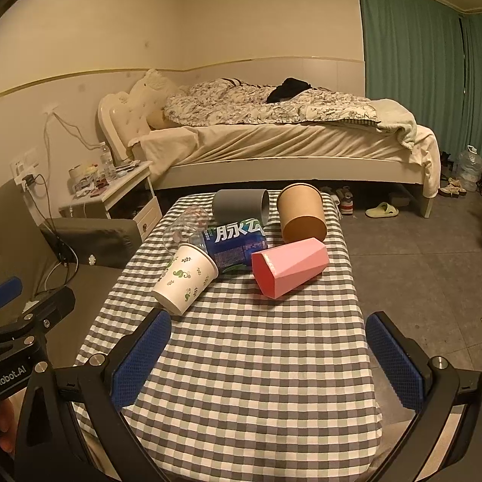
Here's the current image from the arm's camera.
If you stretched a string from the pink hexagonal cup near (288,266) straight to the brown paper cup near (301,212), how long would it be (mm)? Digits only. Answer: 108
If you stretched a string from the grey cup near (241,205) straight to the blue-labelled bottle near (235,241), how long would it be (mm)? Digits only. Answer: 117
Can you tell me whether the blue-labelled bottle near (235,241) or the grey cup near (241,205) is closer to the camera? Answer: blue-labelled bottle
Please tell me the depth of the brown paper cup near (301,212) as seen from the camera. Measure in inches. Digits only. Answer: 14.2
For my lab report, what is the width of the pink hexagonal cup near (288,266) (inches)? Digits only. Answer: 2.3
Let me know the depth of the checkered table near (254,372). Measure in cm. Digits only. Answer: 23.3
